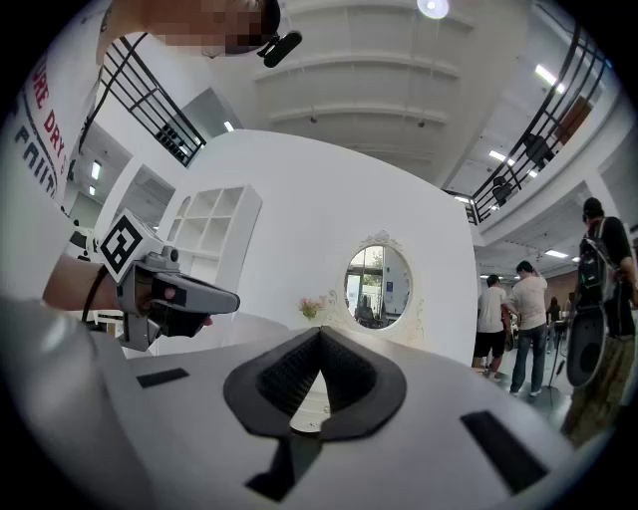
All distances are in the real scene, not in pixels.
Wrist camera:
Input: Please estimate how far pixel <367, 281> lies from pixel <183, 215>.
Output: about 1.82 m
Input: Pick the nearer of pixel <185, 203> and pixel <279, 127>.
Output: pixel <185, 203>
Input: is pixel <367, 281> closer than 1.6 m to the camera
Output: yes
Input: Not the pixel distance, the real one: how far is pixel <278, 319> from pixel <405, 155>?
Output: about 5.43 m
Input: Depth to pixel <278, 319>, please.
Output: about 1.01 m
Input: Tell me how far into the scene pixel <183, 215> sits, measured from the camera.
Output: about 1.20 m
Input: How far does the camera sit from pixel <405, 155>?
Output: about 3.88 m
